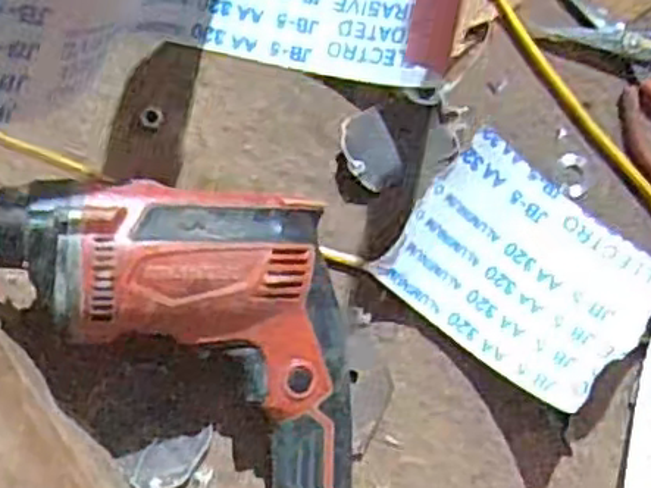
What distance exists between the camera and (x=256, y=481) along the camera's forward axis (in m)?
0.51

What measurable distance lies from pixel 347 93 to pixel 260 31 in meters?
0.06

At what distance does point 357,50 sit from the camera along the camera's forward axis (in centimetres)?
51.2

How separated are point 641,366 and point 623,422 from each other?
0.03 metres

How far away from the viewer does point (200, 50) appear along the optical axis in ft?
1.71

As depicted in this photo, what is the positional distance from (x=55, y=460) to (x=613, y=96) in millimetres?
373

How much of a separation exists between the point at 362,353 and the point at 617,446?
0.16 m

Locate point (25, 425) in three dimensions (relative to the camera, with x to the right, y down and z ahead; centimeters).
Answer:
(-15.5, 9.4, 44.9)

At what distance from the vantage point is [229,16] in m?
0.52

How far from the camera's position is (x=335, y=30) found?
514 millimetres

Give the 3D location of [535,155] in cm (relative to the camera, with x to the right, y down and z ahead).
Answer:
(12.5, -5.3, 52.1)

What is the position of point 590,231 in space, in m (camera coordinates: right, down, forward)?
(0.153, -0.007, 0.505)

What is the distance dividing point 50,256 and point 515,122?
0.907 ft

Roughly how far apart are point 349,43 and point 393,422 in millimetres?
224

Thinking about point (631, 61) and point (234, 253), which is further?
point (631, 61)

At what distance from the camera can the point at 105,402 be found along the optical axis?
0.51m

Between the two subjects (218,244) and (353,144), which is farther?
(353,144)

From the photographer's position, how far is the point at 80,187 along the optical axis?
43.3 cm

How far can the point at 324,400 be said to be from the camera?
1.553ft

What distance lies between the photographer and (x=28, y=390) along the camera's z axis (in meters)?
0.45

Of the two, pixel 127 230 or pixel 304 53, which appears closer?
pixel 127 230
